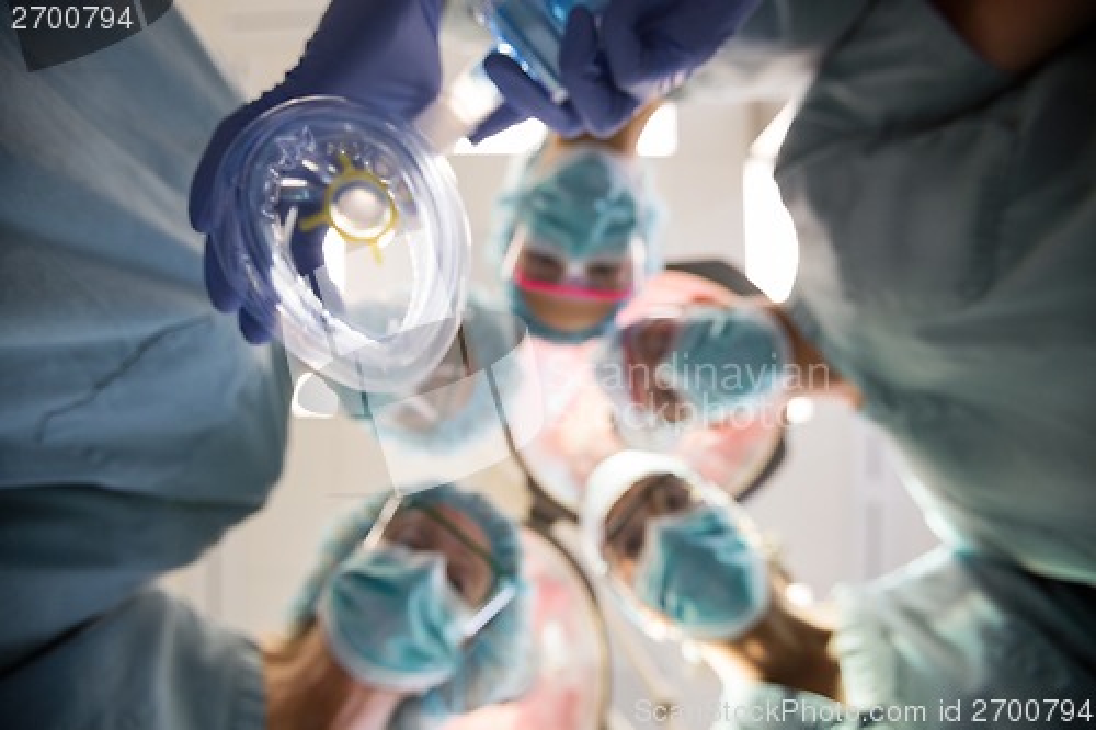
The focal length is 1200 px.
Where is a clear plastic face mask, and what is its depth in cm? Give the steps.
Position in the image: (356, 235)
Opposite edges: (288, 104), (415, 382)
Apparent size = √((415 − 288)² + (382 − 104)²) = 306 px
Physical size ≈ 12.5 cm
Distance from the camera = focal length × physical size / apparent size = 1200 × 12.5 / 306 = 49.0 cm
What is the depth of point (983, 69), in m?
0.528
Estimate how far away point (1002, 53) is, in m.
0.522
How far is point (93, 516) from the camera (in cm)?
51.8
